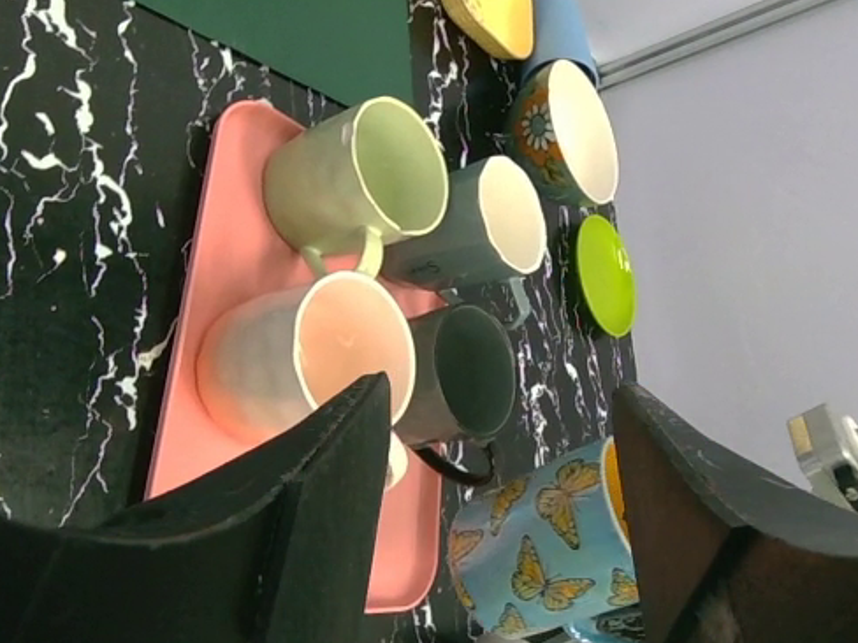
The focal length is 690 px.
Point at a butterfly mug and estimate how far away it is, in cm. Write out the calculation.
Pixel: (540, 556)
Edge pixels: (522, 477), (567, 625)
Span in the image = sqrt((567 - 522)^2 + (625 - 477)^2) = 155 px
Actual span: about 8.1 cm
Distance from the camera = focal length * actual span / span in the image = 690 * 8.1 / 155 = 36.1 cm
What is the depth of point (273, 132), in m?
0.450
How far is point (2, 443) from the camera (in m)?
0.295
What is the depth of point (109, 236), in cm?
35.2
